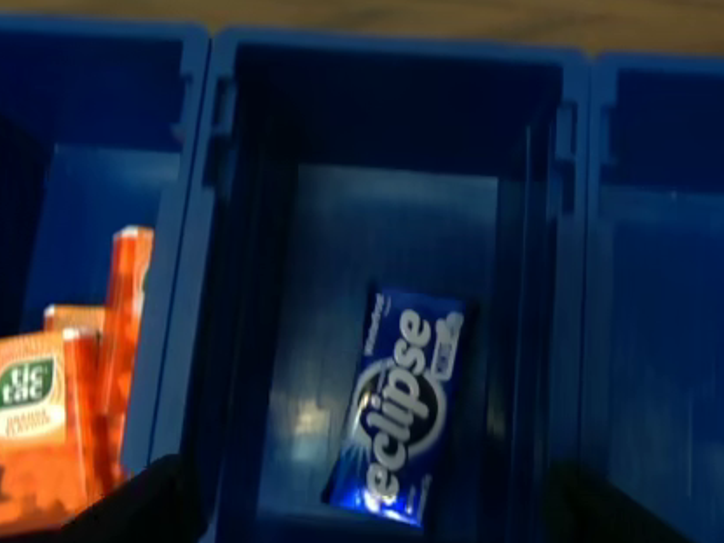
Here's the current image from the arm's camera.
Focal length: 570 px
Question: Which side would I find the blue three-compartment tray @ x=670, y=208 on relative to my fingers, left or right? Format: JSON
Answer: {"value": "right"}

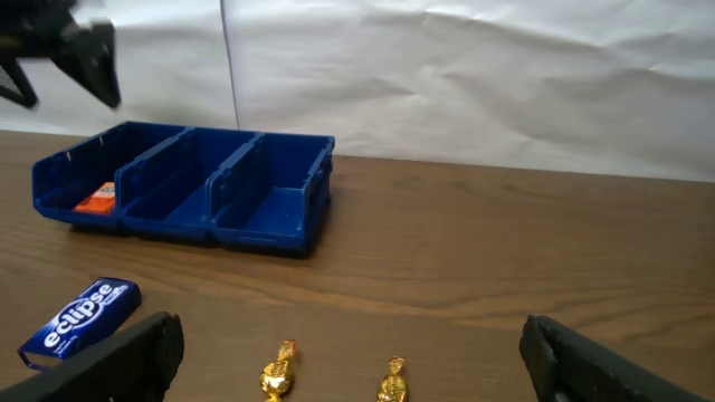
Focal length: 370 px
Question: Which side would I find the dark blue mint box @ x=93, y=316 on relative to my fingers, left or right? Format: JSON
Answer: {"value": "left"}

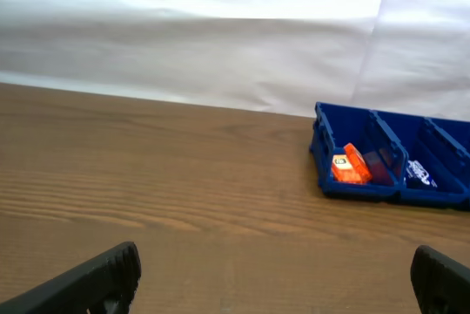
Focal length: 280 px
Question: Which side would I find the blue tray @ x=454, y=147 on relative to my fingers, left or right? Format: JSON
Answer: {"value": "right"}

